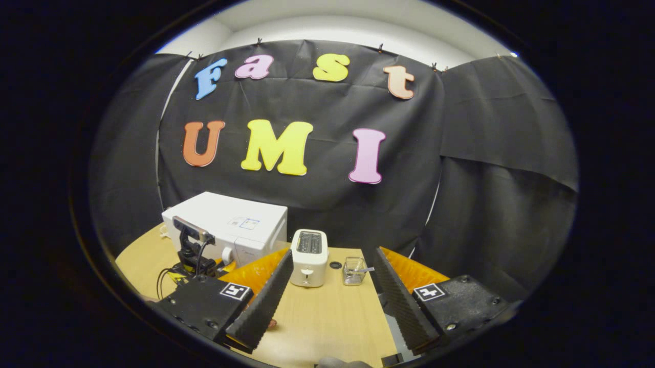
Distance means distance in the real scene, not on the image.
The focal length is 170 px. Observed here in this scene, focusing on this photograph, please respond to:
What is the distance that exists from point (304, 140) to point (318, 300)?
2.630 ft

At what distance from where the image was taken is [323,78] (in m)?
0.71

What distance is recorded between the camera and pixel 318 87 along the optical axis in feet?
2.36

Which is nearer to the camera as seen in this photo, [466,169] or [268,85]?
[466,169]

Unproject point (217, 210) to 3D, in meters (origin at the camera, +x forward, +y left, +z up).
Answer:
(0.502, 0.417, -0.096)

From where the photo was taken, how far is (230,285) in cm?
6.4

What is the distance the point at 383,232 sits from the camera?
2.901 ft

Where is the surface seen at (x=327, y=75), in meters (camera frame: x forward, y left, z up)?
(0.703, 0.014, 0.705)

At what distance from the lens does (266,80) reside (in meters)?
0.68

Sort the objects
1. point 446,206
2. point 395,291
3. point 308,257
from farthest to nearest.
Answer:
point 446,206, point 308,257, point 395,291

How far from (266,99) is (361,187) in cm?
74.6

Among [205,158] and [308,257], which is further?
[205,158]

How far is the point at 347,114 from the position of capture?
763 millimetres

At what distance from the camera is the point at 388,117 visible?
74.9 cm

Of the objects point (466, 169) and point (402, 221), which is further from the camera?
point (402, 221)

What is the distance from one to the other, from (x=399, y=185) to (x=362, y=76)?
73.5cm

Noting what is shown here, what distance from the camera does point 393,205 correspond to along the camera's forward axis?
2.778 feet

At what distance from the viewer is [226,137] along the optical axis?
72.9 centimetres

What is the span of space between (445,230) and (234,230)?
0.91 m

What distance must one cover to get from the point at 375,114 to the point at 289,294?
3.236 ft

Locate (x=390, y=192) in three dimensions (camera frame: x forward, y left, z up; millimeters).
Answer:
(834, -326, -26)

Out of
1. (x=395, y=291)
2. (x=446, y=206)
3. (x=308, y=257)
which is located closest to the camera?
(x=395, y=291)

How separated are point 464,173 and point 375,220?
1.835 feet
